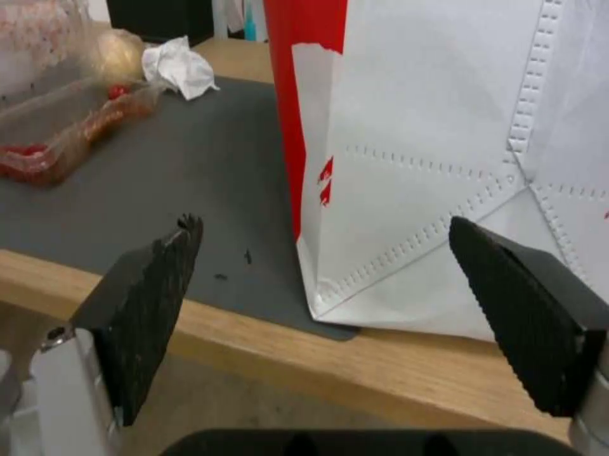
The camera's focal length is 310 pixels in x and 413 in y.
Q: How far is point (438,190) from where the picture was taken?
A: 17.0 centimeters.
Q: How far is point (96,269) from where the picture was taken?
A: 25.4 centimeters.
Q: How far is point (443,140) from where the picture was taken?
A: 16.2 centimeters.
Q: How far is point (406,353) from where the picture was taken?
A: 20.9 centimeters.
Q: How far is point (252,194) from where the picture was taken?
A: 32.3 centimeters.
